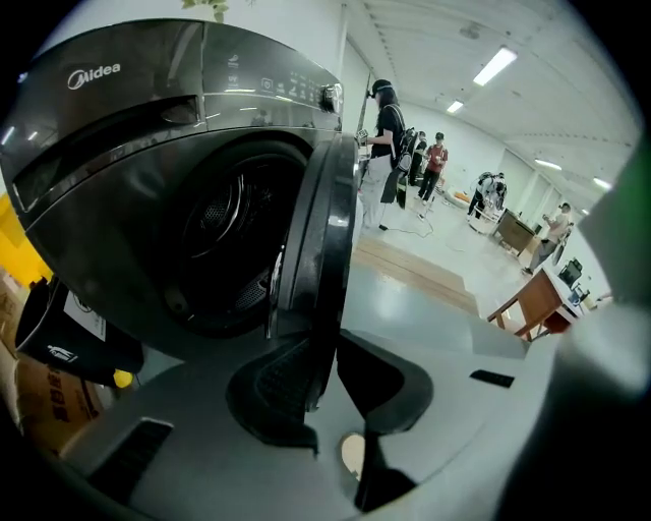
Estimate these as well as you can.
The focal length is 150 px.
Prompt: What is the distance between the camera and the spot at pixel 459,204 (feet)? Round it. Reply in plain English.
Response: Roughly 12 ft.

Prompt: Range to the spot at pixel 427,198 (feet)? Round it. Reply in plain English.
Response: The spot at pixel 427,198 sits about 10 ft away.

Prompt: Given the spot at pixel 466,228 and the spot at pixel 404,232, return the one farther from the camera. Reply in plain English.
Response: The spot at pixel 466,228, I'd say.

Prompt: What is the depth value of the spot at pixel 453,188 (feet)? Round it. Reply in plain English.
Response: Maybe 13 ft.

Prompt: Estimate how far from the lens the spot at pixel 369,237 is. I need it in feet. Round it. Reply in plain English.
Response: Close to 5 ft.

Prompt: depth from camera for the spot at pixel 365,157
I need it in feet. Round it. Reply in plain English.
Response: The camera is 5 ft from the spot at pixel 365,157.

